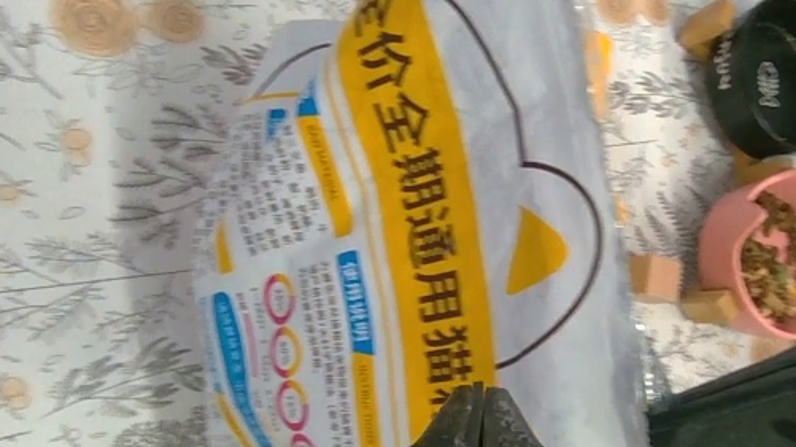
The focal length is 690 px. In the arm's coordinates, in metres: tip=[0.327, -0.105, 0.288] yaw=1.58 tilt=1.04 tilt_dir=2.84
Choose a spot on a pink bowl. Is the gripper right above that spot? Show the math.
Pink bowl: at (738, 217)
Going straight down, the gripper lands at: (386, 392)
Error right in the picture ≈ 0.328 m
Error up in the picture ≈ 0.123 m
Picture right, in the arm's axes = (cos(yaw), sin(yaw)) = (cos(1.58), sin(1.58)) = (-0.009, 1.000)
Picture up, in the arm's axes = (-sin(yaw), cos(yaw)) = (-1.000, -0.009)
Move = error right · picture right + error up · picture up = 0.328 · (-0.009, 1.000) + 0.123 · (-1.000, -0.009) = (-0.126, 0.327) m
Target = tip + move = (0.327, -0.105) + (-0.126, 0.327) = (0.201, 0.222) m
Distance to move = √((-0.126)² + 0.327²) = 0.350 m
Lined up (within 0.02 m)? 0.350 ≥ 0.02, so no
